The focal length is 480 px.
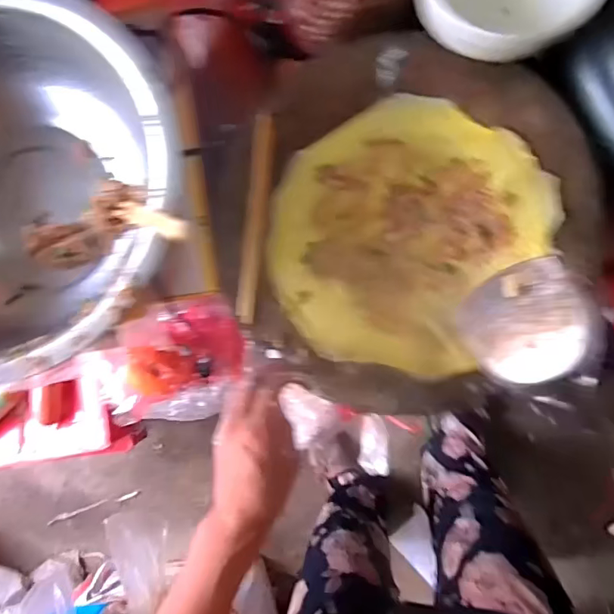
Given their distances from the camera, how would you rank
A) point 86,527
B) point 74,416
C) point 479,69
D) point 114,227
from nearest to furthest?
point 114,227
point 479,69
point 74,416
point 86,527

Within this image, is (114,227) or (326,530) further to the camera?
(326,530)

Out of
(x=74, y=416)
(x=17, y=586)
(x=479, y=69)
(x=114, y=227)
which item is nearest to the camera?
(x=114, y=227)

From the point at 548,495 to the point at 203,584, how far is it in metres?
1.034

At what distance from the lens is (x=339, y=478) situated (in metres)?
1.126

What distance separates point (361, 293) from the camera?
515mm

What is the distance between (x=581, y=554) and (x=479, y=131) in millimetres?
1004

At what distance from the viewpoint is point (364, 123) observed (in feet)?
1.622

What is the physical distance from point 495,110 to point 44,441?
81.4 cm

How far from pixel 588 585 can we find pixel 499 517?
0.563 m

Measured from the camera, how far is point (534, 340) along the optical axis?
37.8 centimetres

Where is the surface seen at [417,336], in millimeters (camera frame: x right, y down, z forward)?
(105, 28, 512)

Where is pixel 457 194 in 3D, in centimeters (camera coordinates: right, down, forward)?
(14.6, -11.6, 51.3)

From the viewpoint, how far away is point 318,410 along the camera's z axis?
0.596 m

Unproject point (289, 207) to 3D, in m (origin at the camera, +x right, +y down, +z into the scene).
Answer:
(-0.022, -0.106, 0.509)

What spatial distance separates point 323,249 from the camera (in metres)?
0.515

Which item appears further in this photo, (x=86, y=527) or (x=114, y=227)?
(x=86, y=527)

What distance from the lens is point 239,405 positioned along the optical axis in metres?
0.406

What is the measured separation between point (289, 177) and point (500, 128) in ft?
0.698

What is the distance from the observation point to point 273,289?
51.4 centimetres

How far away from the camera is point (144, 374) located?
1.991ft

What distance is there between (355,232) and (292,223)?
0.219ft

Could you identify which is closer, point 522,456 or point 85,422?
point 85,422
